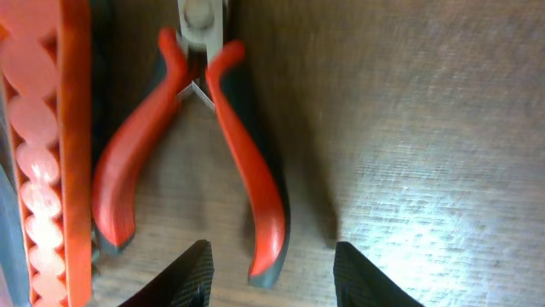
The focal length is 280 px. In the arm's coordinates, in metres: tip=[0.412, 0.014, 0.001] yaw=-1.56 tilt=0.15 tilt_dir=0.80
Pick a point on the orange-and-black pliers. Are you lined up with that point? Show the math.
Orange-and-black pliers: at (129, 147)
Going straight down, the gripper lands at: (269, 254)
Gap right in the picture ≈ -0.044 m
Gap up in the picture ≈ 0.037 m
Picture right, in the arm's axes = (cos(yaw), sin(yaw)) = (cos(-1.56), sin(-1.56)) = (0.011, -1.000)
Picture up, in the arm's axes = (-sin(yaw), cos(yaw)) = (1.000, 0.011)
Move = gap right × picture right + gap up × picture up = -0.044 × (0.011, -1.000) + 0.037 × (1.000, 0.011) = (0.037, 0.044) m
New position = tip + move = (0.412, 0.014) + (0.037, 0.044) = (0.449, 0.058) m
Distance to move = √(0.037² + 0.044²) = 0.057 m
Lined up (within 0.02 m)? 0.057 ≥ 0.02, so no
